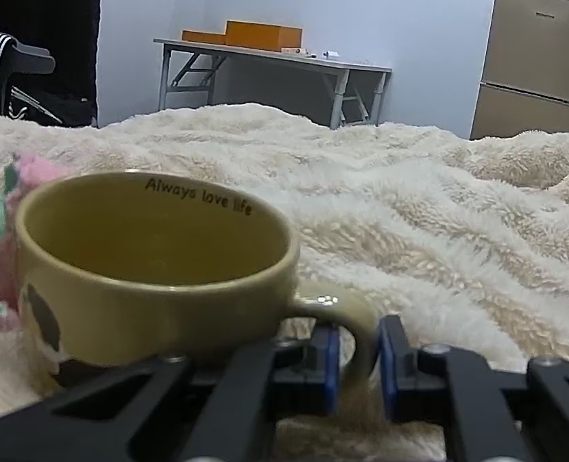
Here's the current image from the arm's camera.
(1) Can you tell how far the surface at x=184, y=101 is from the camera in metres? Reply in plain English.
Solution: It's about 2.45 m away.
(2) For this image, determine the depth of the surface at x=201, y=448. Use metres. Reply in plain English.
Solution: It's 0.06 m away.
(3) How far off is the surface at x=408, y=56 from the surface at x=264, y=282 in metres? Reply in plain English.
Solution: They're about 2.16 m apart.
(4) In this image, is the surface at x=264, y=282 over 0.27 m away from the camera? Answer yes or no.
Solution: no
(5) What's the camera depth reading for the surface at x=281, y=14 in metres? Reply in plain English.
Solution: Roughly 2.34 m.
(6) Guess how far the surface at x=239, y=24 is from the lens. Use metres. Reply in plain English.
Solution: The surface at x=239, y=24 sits about 2.22 m away.
